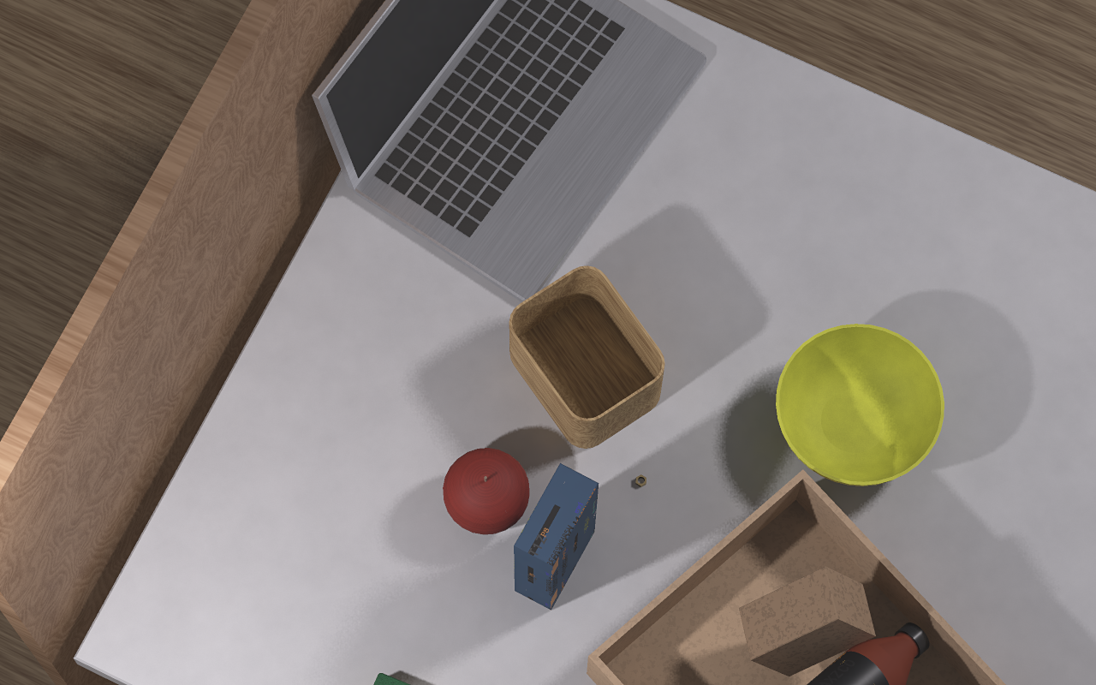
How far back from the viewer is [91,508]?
8.595 feet

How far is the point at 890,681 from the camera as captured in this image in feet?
8.575

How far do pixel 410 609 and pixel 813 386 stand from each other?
42.9cm

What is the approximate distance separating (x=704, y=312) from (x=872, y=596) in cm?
31.3

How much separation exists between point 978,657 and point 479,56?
0.754 meters

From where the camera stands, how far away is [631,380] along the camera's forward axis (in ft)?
9.152

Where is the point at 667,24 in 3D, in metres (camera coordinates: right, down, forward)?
(0.117, -0.311, 2.907)

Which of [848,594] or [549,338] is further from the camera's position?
[549,338]

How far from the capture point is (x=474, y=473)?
2689 mm

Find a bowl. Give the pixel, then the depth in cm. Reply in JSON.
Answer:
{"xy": [860, 404], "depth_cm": 278.3}

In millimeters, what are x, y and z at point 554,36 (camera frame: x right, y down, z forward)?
(6, -297, 2888)

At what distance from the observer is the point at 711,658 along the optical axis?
270.7 cm

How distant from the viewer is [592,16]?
2895 millimetres

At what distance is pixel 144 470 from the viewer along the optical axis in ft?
8.987

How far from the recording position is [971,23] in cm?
364.8

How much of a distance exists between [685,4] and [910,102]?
0.987ft

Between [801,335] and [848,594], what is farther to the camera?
[801,335]
